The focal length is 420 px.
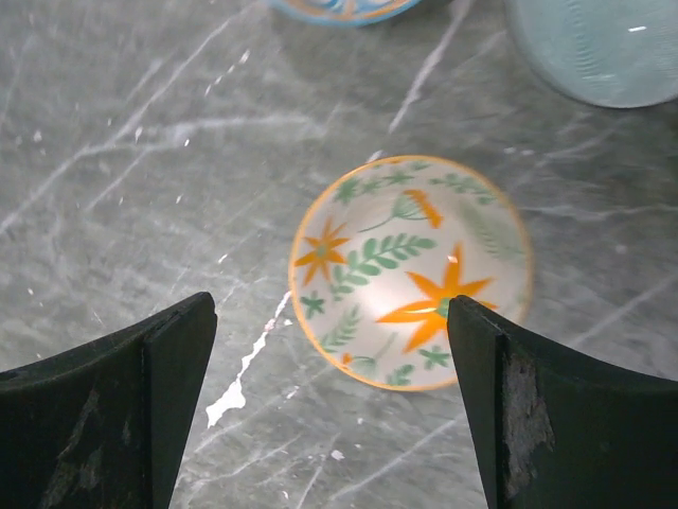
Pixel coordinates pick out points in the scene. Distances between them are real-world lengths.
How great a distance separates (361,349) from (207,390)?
11.9 cm

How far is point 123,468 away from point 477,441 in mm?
90

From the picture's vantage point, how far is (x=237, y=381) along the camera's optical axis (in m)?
0.277

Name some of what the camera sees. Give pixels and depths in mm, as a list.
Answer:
- teal bowl (593, 48): 231 mm
- grey tabletop (127, 159): 265 mm
- flowered bowl (411, 271): 254 mm

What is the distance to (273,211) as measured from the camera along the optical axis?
0.265m

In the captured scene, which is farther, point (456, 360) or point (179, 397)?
point (456, 360)

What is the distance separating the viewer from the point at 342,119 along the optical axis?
25.7 centimetres

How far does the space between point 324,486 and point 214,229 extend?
0.617 ft

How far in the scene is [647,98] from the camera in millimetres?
197

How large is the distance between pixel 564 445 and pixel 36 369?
9.9 cm

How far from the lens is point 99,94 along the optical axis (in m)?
0.261

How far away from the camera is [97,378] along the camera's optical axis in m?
0.078

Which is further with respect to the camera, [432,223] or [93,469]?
[432,223]

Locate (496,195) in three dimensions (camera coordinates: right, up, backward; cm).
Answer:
(7.4, 2.7, -20.5)

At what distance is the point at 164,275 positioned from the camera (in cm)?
27.2

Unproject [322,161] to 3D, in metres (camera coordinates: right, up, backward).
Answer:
(-0.015, 0.056, -0.260)

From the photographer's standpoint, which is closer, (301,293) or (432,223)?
(301,293)

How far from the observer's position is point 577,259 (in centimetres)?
26.0
